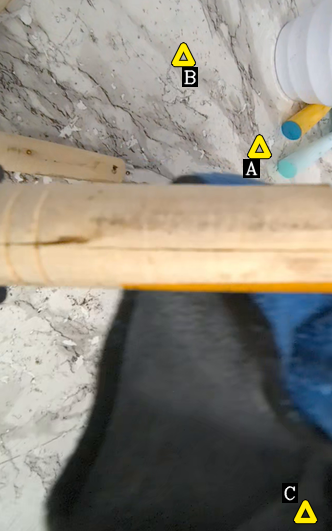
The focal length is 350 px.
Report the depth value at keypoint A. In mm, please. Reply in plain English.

384 mm.

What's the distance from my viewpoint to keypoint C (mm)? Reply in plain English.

Its depth is about 72 mm.

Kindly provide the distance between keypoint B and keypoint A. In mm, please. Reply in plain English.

About 137 mm.

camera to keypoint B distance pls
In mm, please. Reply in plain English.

Depth: 290 mm.

